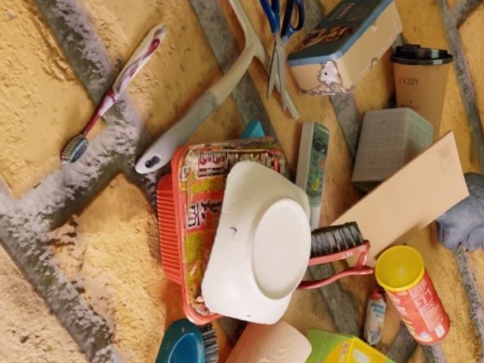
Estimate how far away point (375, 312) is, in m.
1.122
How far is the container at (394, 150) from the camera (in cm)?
108.6
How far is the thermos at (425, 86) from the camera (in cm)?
113.5
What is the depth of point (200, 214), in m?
0.781
